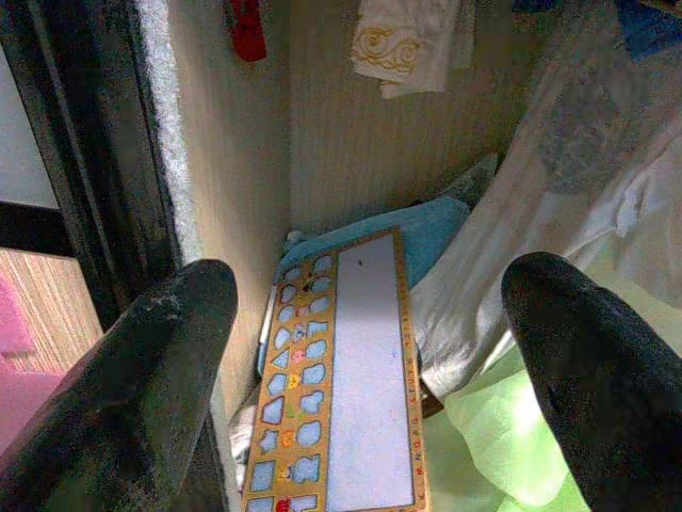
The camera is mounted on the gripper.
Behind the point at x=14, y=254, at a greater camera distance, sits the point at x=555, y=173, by 21 centimetres.
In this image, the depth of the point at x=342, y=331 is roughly 55 centimetres.
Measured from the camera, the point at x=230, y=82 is 39 centimetres away.
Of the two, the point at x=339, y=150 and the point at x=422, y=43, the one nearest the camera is the point at x=422, y=43.
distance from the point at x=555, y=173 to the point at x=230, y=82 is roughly 31 centimetres
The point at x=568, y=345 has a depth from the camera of 7 centimetres.
